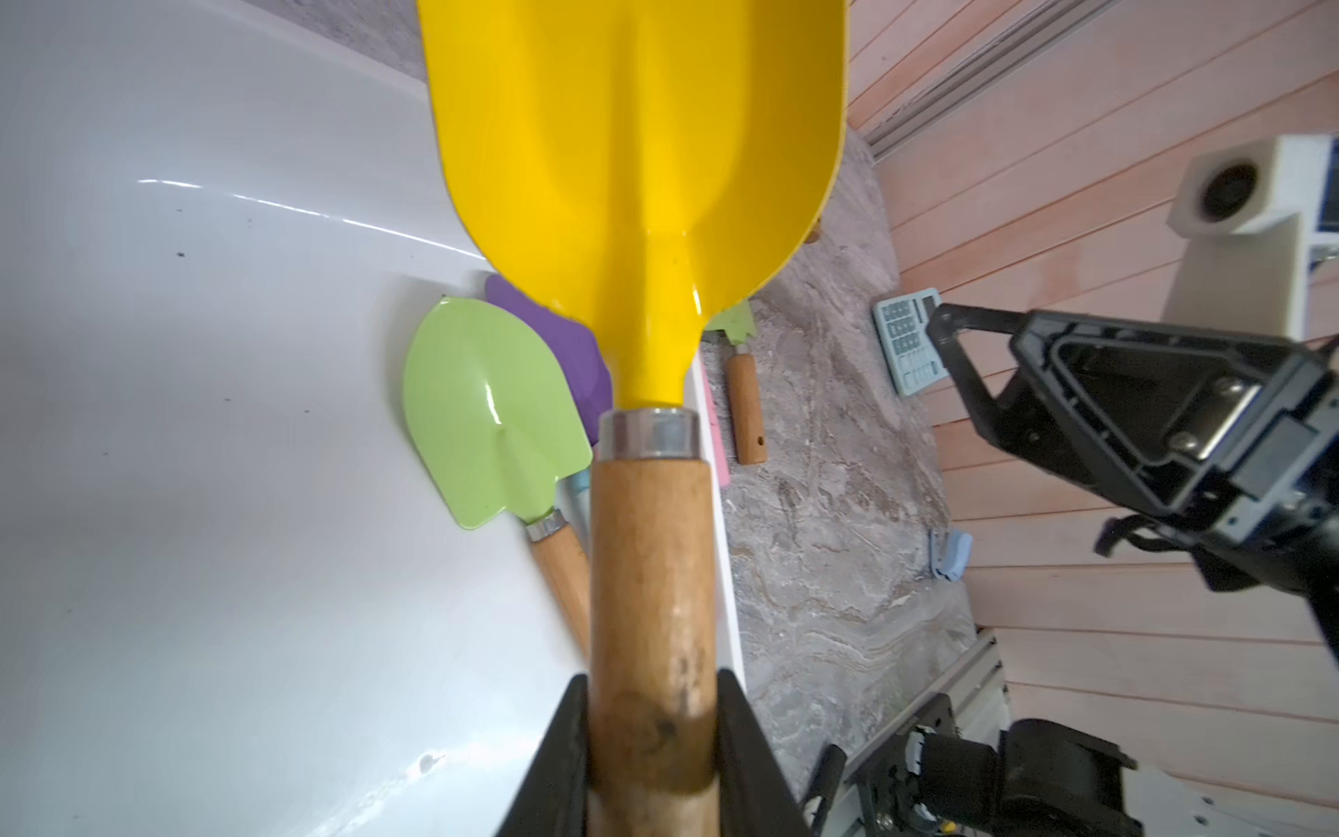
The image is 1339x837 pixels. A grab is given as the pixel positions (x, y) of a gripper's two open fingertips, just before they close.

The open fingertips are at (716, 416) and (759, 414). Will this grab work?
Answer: Yes

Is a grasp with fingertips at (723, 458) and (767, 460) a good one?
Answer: Yes

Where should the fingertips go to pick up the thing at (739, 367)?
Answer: [[723, 352], [752, 472]]

